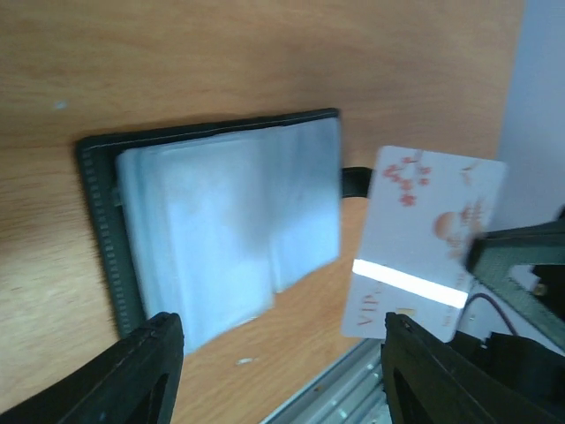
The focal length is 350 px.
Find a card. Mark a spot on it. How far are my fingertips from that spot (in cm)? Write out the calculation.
Where the fingertips would meet: pixel (282, 331), depth ~ 9.5 cm
Card: pixel (433, 199), depth ~ 13.7 cm
Forward = object depth - fingertip depth = 13.7 - 9.5 = 4.2 cm
Right of the fingertips ~ 6.0 cm
Down from the fingertips ~ -3.8 cm
Straight-line distance = sqrt(forward**2 + right**2 + down**2) = sqrt(4.2**2 + 6.0**2 + (-3.8)**2) = 8.3 cm
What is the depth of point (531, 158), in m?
0.579
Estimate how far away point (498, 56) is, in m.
0.472
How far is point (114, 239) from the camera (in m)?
0.128
